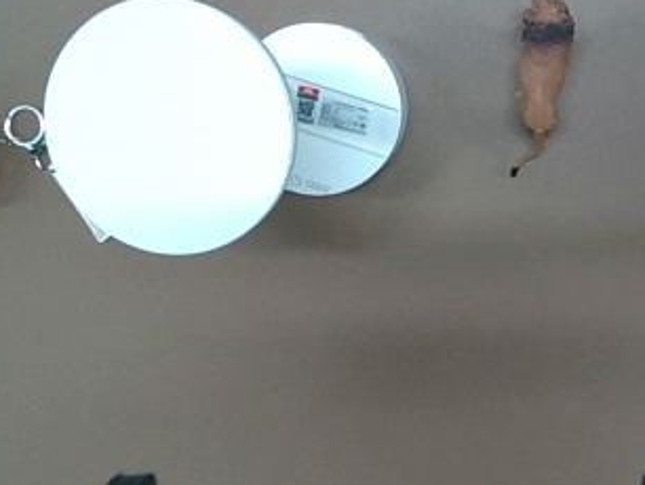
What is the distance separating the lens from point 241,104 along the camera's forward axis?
366 millimetres

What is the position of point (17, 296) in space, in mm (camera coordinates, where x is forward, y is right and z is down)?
(671, -229, 40)

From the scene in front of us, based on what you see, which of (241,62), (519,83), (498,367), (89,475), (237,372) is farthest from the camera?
(89,475)

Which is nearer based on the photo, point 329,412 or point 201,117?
point 201,117

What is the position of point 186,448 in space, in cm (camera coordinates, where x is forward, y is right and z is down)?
(67.1, -10.2, 15.9)

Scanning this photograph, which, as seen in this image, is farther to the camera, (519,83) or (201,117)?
(519,83)

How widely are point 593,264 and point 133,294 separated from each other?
0.345 metres

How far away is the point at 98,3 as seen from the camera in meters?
0.604

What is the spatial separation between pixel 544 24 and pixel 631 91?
4.12 inches

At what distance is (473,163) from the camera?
57.4 centimetres

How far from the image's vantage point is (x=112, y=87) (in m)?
0.378

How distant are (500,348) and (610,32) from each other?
242 millimetres

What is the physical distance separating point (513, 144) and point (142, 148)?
283 mm

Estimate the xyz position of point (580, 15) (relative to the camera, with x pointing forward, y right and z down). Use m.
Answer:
(0.535, 0.177, -0.156)

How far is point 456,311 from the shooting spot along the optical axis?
1.971 feet

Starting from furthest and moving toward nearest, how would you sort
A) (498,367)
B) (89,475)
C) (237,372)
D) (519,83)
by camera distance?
(89,475) → (237,372) → (498,367) → (519,83)

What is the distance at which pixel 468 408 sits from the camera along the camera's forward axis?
61.6 centimetres

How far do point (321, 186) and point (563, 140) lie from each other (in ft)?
0.568

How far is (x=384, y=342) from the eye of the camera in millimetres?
618

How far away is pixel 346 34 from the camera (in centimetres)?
53.9

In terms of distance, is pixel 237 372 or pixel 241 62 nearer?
pixel 241 62

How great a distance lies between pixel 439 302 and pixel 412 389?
0.071 metres

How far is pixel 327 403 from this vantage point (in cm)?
63.8
